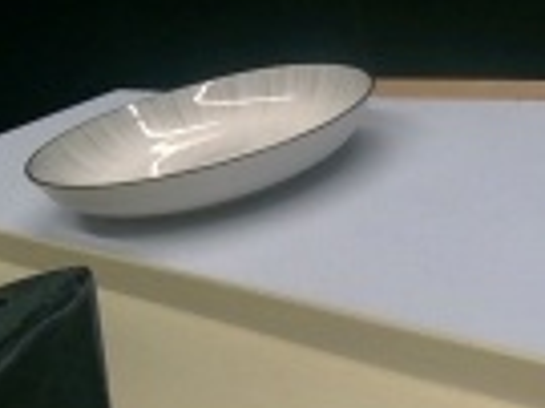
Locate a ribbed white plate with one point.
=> (x=207, y=139)
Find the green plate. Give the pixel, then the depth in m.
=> This image doesn't seem to have a green plate in it.
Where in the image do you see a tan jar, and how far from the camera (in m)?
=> This photo doesn't show any tan jar.
